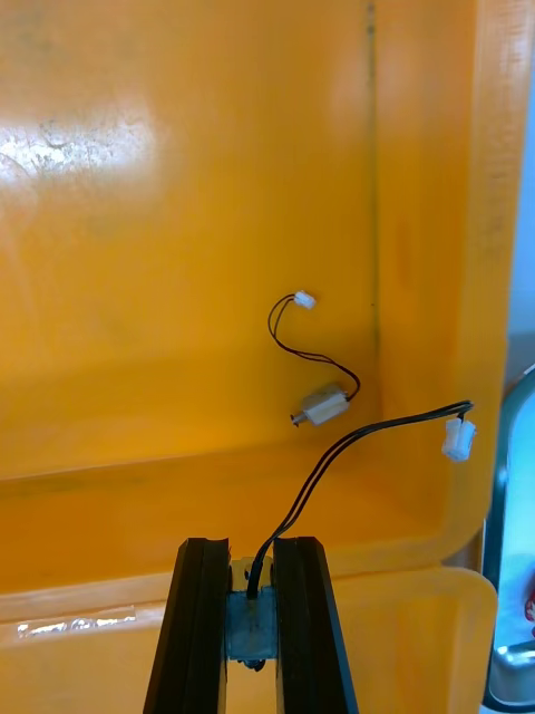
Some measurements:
If this photo were printed as a transparency, would the white plug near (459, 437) appear on the right or left when viewed face-up?
Answer: right
If you had to point to where the white plug isn't, would you point right or left of centre?
Answer: left
